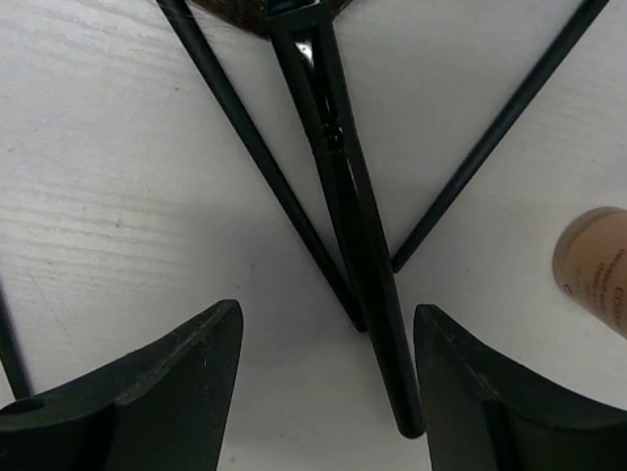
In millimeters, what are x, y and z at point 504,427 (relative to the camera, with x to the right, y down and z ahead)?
(26, 26, 66)

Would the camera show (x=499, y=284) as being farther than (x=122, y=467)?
Yes

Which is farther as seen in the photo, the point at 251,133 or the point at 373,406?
the point at 373,406

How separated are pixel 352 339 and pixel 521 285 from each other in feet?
0.203

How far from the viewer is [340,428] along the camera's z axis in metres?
0.183

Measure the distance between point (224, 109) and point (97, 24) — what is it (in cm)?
3.8

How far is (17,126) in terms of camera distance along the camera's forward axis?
0.143 meters

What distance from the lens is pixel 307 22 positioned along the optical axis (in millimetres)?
134

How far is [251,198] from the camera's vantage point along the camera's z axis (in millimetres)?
155

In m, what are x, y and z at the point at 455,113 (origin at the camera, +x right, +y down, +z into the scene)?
(0.043, -0.037, 0.154)

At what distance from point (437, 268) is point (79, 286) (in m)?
0.112

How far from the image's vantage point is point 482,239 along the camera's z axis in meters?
0.167

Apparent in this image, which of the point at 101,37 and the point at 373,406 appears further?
the point at 373,406

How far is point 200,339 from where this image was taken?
11.3 cm

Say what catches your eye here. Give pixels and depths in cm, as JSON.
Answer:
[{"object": "black fan brush", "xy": [332, 168], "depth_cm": 14.6}]

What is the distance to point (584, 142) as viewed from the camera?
161 millimetres

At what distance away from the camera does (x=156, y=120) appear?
0.479ft

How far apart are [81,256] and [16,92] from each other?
4.7cm
